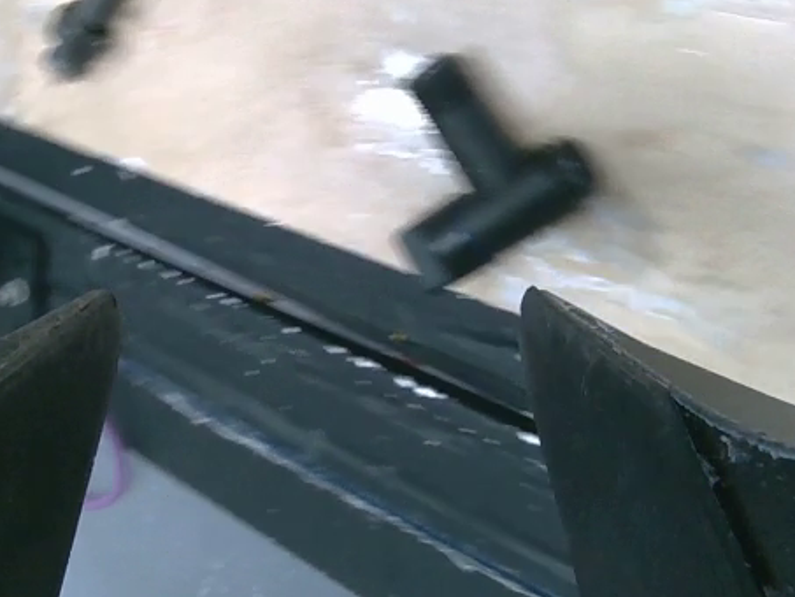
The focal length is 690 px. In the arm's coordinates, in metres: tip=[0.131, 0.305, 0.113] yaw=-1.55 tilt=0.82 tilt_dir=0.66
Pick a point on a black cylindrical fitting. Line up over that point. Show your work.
Black cylindrical fitting: at (487, 153)
Where the gripper would land: (458, 229)
Offset right in the image ≈ 0.006 m
Offset up in the image ≈ 0.024 m
Image right, in the arm's axes = (cos(yaw), sin(yaw)) = (cos(-1.55), sin(-1.55)) = (0.021, -1.000)
Image up, in the arm's axes = (-sin(yaw), cos(yaw)) = (1.000, 0.021)
Move = offset right · image right + offset up · image up = 0.006 · (0.021, -1.000) + 0.024 · (1.000, 0.021) = (0.024, -0.005) m
New position = tip + move = (0.131, 0.305) + (0.024, -0.005) = (0.155, 0.300) m
Length of the move = √(0.024² + (-0.005)²) = 0.025 m
Lined up before moving (within 0.02 m)? 0.025 ≥ 0.02, so no
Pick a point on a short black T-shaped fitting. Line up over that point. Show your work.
Short black T-shaped fitting: at (525, 187)
Where the gripper would land: (458, 229)
Offset right in the image ≈ 0.019 m
Offset up in the image ≈ 0.016 m
Image right, in the arm's axes = (cos(yaw), sin(yaw)) = (cos(-1.55), sin(-1.55)) = (0.021, -1.000)
Image up, in the arm's axes = (-sin(yaw), cos(yaw)) = (1.000, 0.021)
Move = offset right · image right + offset up · image up = 0.019 · (0.021, -1.000) + 0.016 · (1.000, 0.021) = (0.016, -0.019) m
New position = tip + move = (0.131, 0.305) + (0.016, -0.019) = (0.147, 0.286) m
Length of the move = √(0.016² + (-0.019)²) = 0.025 m
Lined up before moving (within 0.02 m)? 0.025 ≥ 0.02, so no
